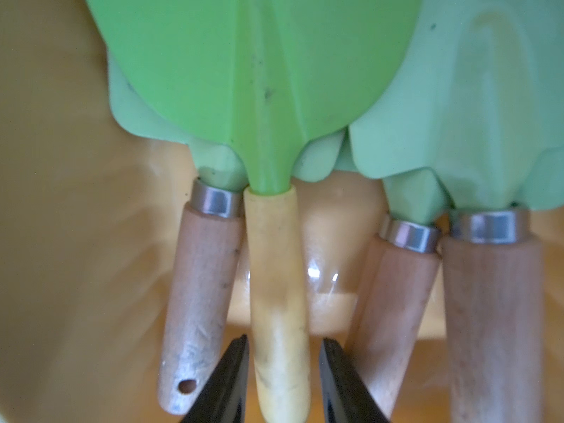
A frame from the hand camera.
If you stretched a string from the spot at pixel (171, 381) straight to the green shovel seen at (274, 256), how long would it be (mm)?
66 millimetres

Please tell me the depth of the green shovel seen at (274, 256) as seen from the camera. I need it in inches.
3.0 inches

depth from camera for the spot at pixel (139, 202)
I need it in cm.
8.7 centimetres

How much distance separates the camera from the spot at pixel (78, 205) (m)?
0.067 metres

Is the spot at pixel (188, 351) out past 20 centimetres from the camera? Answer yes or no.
no

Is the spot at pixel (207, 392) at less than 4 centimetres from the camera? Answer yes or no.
no

